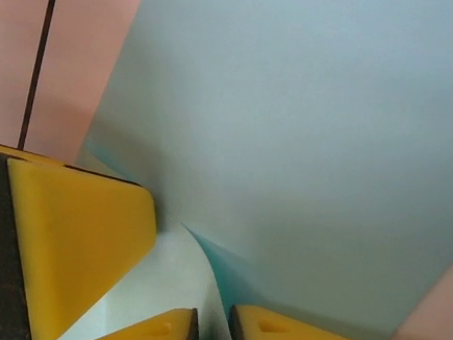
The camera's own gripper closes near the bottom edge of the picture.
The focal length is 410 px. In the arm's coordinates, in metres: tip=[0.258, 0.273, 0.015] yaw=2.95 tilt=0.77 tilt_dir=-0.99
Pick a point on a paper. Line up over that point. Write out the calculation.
Paper: pixel (332, 110)
Where the gripper would land: (216, 328)
Error right in the image ≈ 0.027 m
Error up in the image ≈ 0.047 m
Image right, in the arm's axes = (cos(yaw), sin(yaw)) = (cos(2.95), sin(2.95)) = (-0.982, 0.190)
Image up, in the arm's axes = (-sin(yaw), cos(yaw)) = (-0.190, -0.982)
Move = error right × image right + error up × image up = 0.027 × (-0.982, 0.190) + 0.047 × (-0.190, -0.982) = (-0.035, -0.041) m
New position = tip + move = (0.258, 0.273) + (-0.035, -0.041) = (0.223, 0.232) m
Length of the move = √((-0.035)² + (-0.041)²) = 0.054 m
Lined up before moving (within 0.02 m)? 0.054 ≥ 0.02, so no
